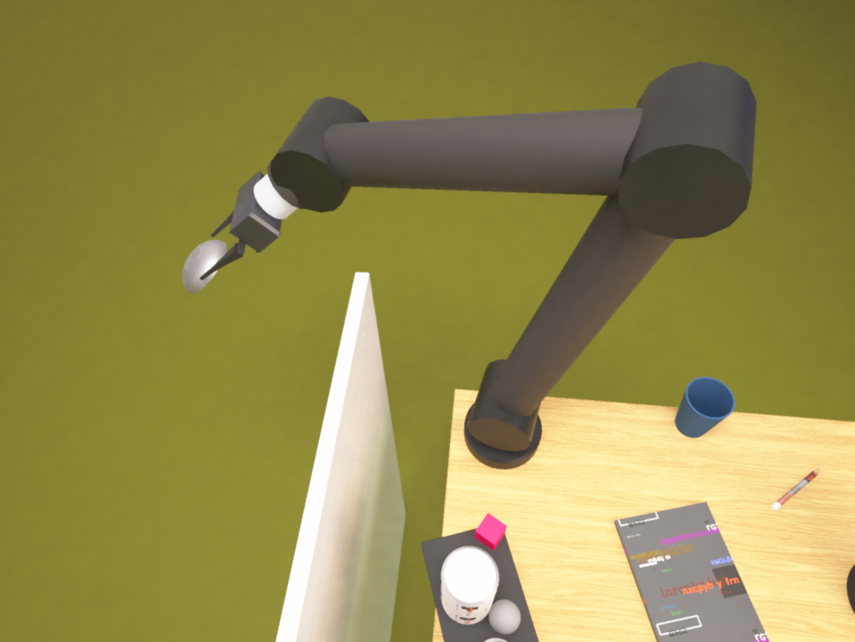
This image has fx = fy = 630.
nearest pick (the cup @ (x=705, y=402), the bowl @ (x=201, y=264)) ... The bowl
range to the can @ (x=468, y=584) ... 709 millimeters
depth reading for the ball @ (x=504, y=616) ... 765 millimeters
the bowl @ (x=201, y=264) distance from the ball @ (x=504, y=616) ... 641 millimeters
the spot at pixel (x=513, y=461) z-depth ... 1055 millimeters
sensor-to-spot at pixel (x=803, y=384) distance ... 2080 millimeters
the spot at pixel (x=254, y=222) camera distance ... 854 millimeters
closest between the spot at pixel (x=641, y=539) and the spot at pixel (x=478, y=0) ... The spot at pixel (x=641, y=539)
